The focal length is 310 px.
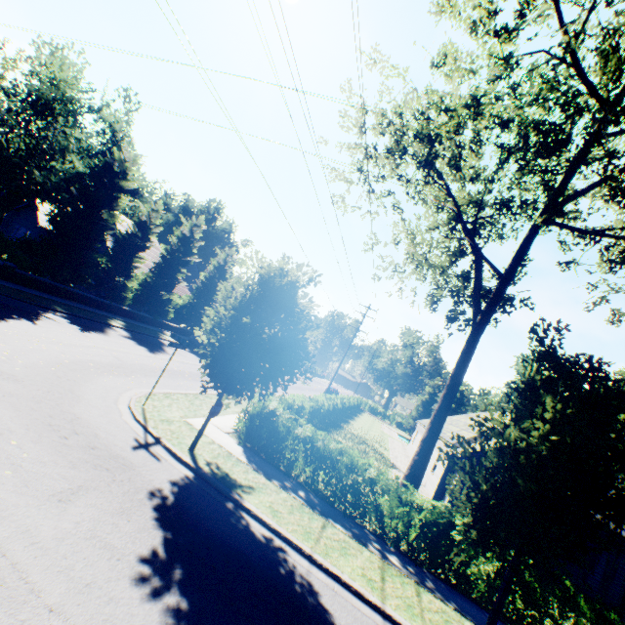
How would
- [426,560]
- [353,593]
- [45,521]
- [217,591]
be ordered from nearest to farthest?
[45,521] < [217,591] < [353,593] < [426,560]

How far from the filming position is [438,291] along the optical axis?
54.9ft

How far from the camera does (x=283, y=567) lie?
6363 millimetres

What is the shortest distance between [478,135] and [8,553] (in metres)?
17.8

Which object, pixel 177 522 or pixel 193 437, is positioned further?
pixel 193 437

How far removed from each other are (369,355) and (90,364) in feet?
236

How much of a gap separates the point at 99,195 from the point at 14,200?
8.80 m

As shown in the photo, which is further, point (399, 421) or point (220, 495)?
point (399, 421)

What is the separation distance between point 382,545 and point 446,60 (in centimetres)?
1529

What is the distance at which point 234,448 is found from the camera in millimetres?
10648

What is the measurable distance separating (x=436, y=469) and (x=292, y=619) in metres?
17.9

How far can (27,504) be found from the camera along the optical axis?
479 centimetres

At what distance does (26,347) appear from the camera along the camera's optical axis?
10.2 metres

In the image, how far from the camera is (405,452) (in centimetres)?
3288

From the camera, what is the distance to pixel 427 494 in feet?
63.0

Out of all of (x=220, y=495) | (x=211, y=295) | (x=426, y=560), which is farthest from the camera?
(x=211, y=295)

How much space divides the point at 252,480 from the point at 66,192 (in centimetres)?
2609

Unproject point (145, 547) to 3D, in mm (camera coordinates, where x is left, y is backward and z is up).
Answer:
(2735, -5133, -3858)

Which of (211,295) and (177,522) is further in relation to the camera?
(211,295)

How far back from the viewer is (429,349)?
249ft

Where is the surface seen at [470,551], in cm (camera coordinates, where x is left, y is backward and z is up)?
(-459, -910, -695)

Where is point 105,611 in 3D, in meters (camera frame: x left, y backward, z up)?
(2.58, -3.91, -3.74)

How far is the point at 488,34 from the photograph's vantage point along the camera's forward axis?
10.9 metres
